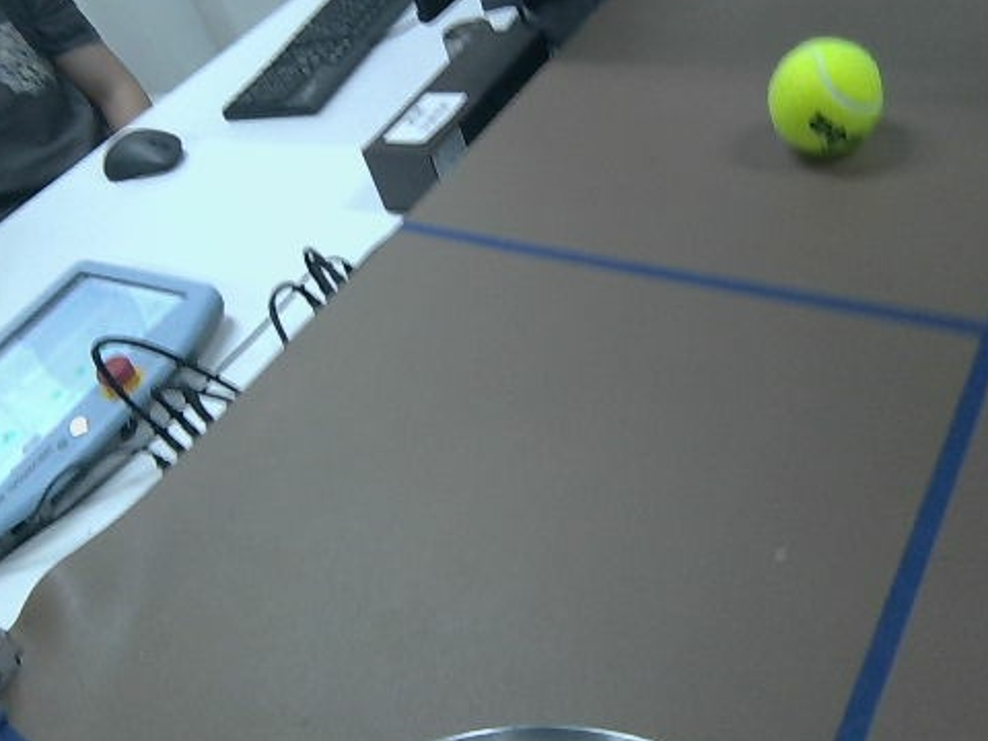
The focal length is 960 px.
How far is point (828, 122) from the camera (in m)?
0.592
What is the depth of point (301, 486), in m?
0.534
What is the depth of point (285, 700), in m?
0.432
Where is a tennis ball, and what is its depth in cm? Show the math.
Position in the image: (824, 93)
Edges: (825, 38), (825, 157)
Size in the image = 157 − 38 = 119 px
Actual size ≈ 7.4 cm
Depth = focal length × actual size ÷ size in the image = 960 × 7.4 ÷ 119 = 59.7 cm
